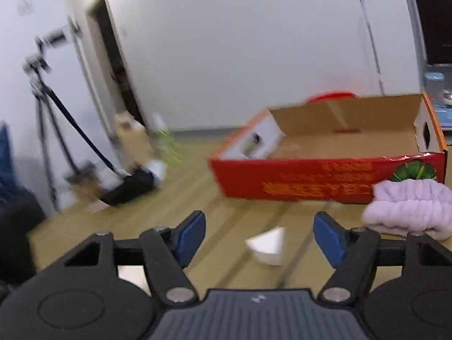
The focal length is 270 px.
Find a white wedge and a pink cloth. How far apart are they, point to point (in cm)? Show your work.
White wedge: pixel (269, 245), depth ~ 26.2 cm
Pink cloth: pixel (411, 212), depth ~ 20.6 cm
Gap across the image ~ 13.3 cm
Depth gap = 26.2 - 20.6 = 5.6 cm
Total distance = sqrt(gap across the image**2 + depth gap**2) = sqrt(13.3**2 + 5.6**2) = 14.4 cm
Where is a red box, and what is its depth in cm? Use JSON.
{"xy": [331, 178], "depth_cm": 29.7}
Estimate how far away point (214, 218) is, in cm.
36.9
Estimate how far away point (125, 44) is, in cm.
261.8
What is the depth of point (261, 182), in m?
0.35
